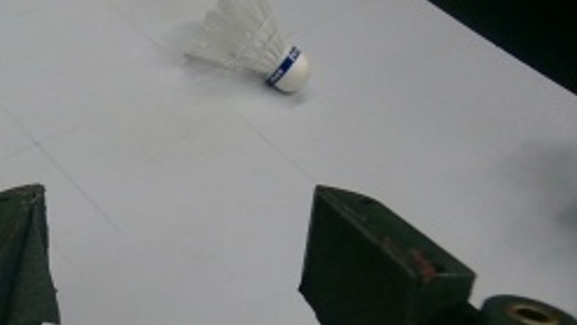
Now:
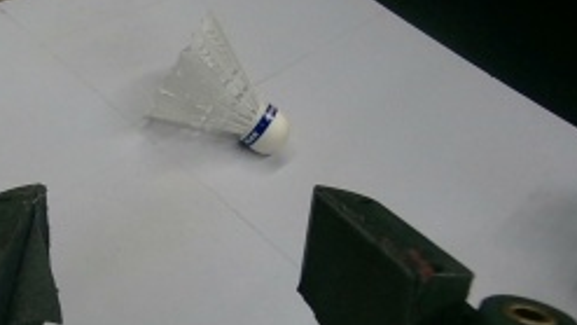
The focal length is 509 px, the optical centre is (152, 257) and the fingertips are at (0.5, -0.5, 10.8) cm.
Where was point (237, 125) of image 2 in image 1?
[264, 65]
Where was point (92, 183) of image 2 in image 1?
[138, 104]
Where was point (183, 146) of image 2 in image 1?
[217, 81]
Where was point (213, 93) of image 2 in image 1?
[245, 37]
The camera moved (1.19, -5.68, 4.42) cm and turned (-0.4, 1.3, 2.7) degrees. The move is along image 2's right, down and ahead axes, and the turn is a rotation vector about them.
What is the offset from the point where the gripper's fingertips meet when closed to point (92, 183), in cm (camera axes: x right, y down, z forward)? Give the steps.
Same point in image 1: (138, 104)
Lens distortion: small
With the camera's turn undone = (138, 104) rotated by (0.4, -1.3, -2.7) degrees = (119, 101)
Parallax in y = 101 - 183 = -82 px
Pixels from centre = 101 - 257 = -156 px
Depth = (focal length * move down - pixels from centre * move ahead) / parallax = (509 * (-5.68) - (-156) * 4.42) / (-82) = (-2891.12 - (-689.52)) / (-82) = -2201.6 / (-82) = 26.8 cm
Right of the camera = (x - centre x) * depth / focal length = (92 - 152) * 26.8 / 509 = -3.2 cm
Down from the camera = (y - centre y) * depth / focal length = (183 - 257) * 26.8 / 509 = -3.9 cm
From the fingertips = (right, down, depth) - fingertips = (-3.2, -3.9, 26.8) - (0.5, -0.5, 10.8) = (-3.7, -3.4, 16.0) cm
Would closing now pinch that exact spot? no
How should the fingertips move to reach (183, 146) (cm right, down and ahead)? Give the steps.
Same point in image 1: (217, 81)
Lens distortion: small
With the camera's turn undone = (217, 81) rotated by (0.4, -1.3, -2.7) degrees = (197, 75)
Parallax in y = 75 - 146 = -71 px
Pixels from centre = 75 - 257 = -182 px
Depth = (focal length * move down - pixels from centre * move ahead) / parallax = (509 * (-5.68) - (-182) * 4.42) / (-71) = (-2891.12 - (-804.44)) / (-71) = -2086.68 / (-71) = 29.4 cm
Right of the camera = (x - centre x) * depth / focal length = (183 - 152) * 29.4 / 509 = 1.8 cm
Down from the camera = (y - centre y) * depth / focal length = (146 - 257) * 29.4 / 509 = -6.4 cm
From the fingertips = (right, down, depth) - fingertips = (1.8, -6.4, 29.4) - (0.5, -0.5, 10.8) = (1.3, -5.9, 18.6) cm
Would closing now pinch that exact spot? no
